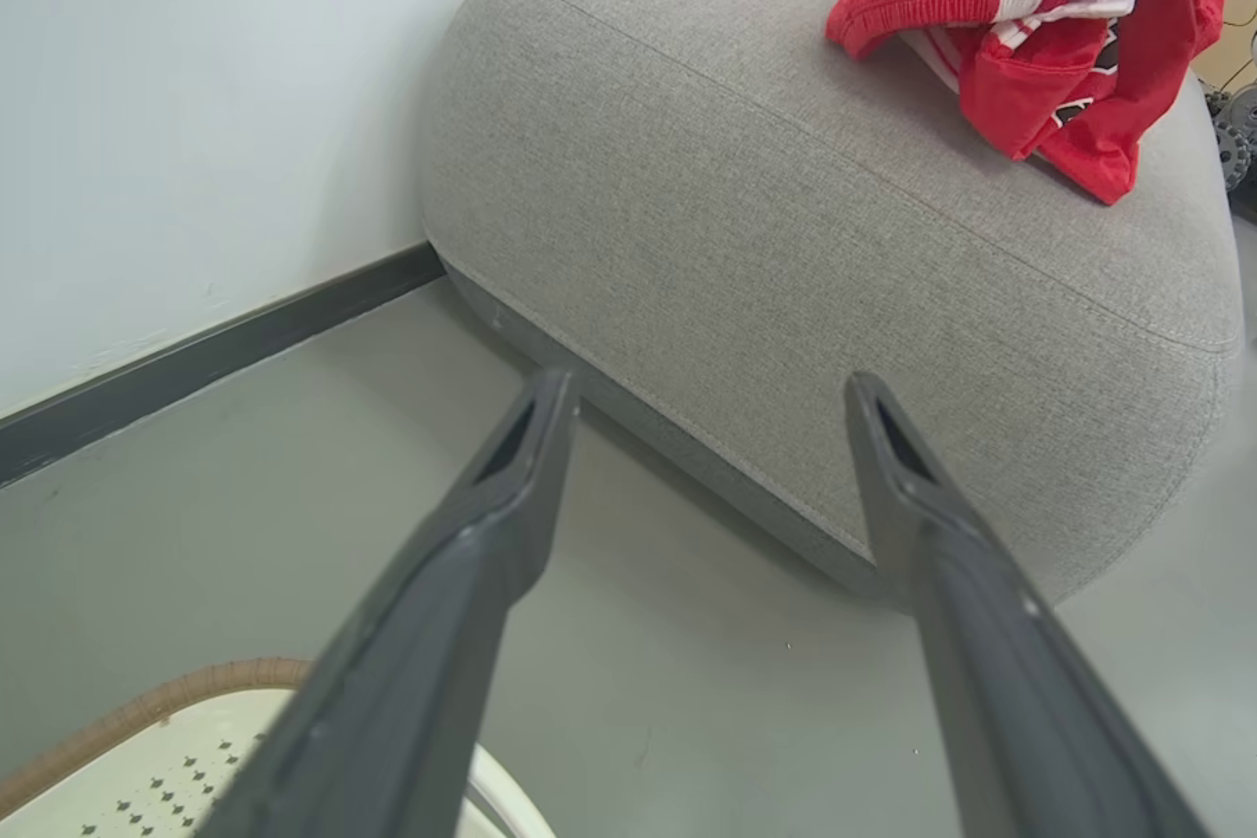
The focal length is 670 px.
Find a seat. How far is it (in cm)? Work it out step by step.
Pixel: (784, 187)
Edge pixels: (433, 62), (1217, 425)
Size in the image = sqrt((1217 - 433)**2 + (425 - 62)**2) = 864 px
Physical size ~ 51.8 cm
Depth = focal length * physical size / size in the image = 670 * 51.8 / 864 = 40.2 cm
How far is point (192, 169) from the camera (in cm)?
39.3
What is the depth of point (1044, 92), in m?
0.32
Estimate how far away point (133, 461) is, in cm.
43.1
